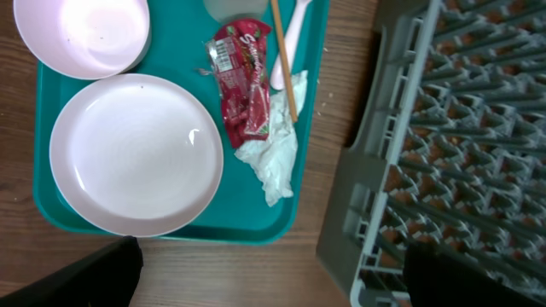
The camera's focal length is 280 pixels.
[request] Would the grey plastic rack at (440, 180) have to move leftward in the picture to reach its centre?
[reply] Yes.
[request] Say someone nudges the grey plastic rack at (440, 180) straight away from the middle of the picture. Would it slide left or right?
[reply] Right.
